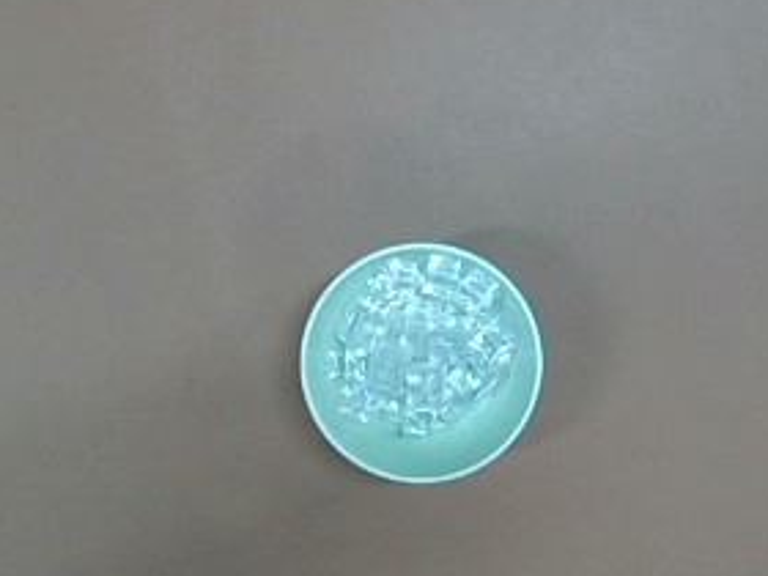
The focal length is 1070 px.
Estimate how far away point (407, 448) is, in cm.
60.9
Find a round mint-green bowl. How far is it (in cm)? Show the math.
Position in the image: (481, 437)
Edge pixels: (300, 363), (541, 363)
Size in the image = 541 - 300 = 241 px
Physical size ≈ 13.6 cm
Distance = focal length × physical size / size in the image = 1070 × 13.6 / 241 = 60.4 cm
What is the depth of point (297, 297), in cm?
63.9
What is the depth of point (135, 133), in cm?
63.4
